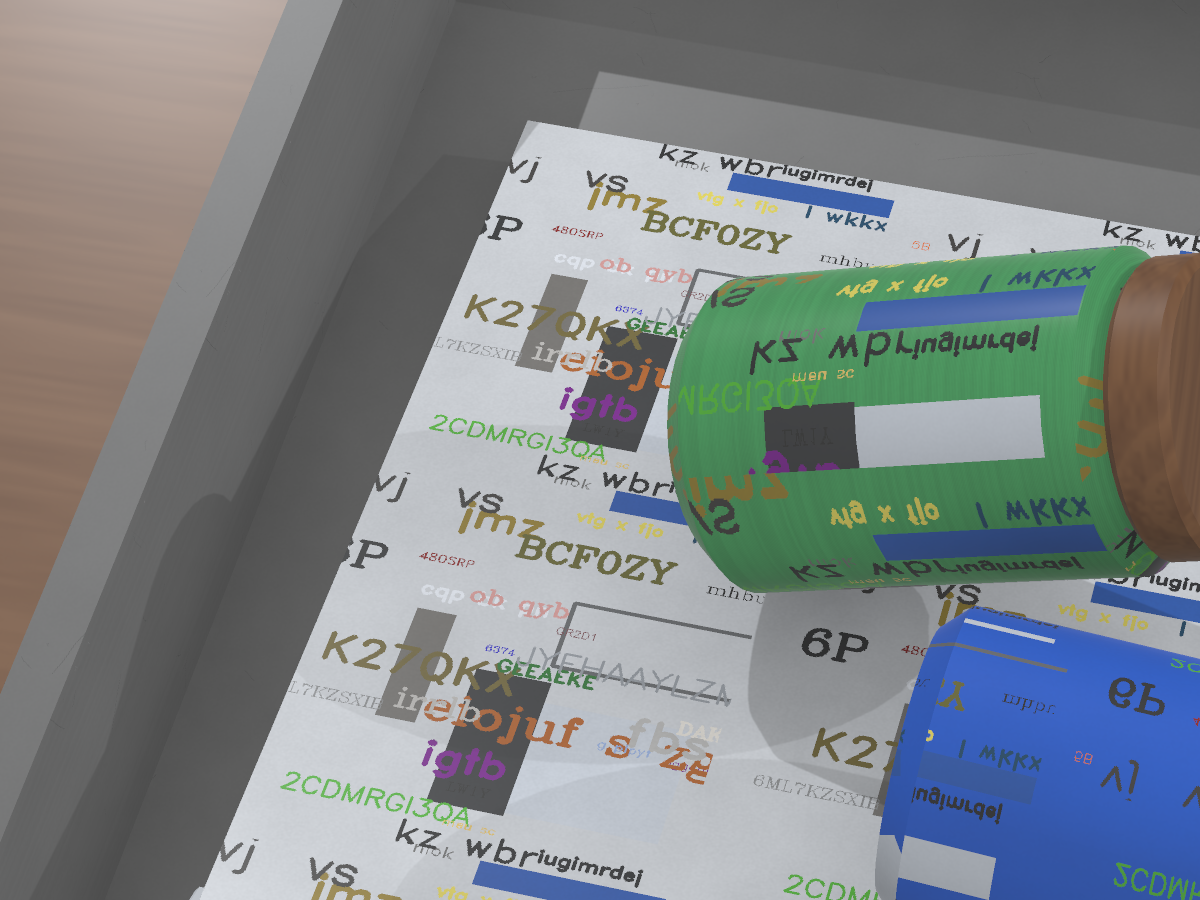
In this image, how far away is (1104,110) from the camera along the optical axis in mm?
1098

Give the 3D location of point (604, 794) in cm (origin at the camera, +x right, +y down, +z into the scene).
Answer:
(0.1, 7.6, 95.0)

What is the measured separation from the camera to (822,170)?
1099 millimetres

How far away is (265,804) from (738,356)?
144 millimetres

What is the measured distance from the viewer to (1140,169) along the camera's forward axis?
3.567 ft

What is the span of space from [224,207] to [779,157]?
6.19 inches

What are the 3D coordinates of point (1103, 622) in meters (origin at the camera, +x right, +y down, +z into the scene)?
(0.116, 0.040, 0.983)

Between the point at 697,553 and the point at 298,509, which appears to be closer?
the point at 697,553

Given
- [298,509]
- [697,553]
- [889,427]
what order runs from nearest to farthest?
1. [889,427]
2. [697,553]
3. [298,509]

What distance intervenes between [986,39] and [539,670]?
0.785 feet

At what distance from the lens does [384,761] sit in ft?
3.14

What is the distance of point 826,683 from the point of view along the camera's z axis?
0.97m

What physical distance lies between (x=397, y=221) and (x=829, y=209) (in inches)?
4.46

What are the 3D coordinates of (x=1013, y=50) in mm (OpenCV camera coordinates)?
(107, -104, 1112)

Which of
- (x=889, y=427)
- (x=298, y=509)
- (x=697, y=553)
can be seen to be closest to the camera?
(x=889, y=427)

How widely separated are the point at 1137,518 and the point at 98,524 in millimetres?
241

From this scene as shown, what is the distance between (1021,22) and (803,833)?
0.27 meters

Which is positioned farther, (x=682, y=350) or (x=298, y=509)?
(x=298, y=509)

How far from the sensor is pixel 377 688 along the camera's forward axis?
97.2 centimetres

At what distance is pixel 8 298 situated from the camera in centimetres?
111.3

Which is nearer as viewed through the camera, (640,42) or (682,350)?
(682,350)

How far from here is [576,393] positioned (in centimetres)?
103.6

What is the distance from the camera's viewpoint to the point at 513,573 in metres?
1.00
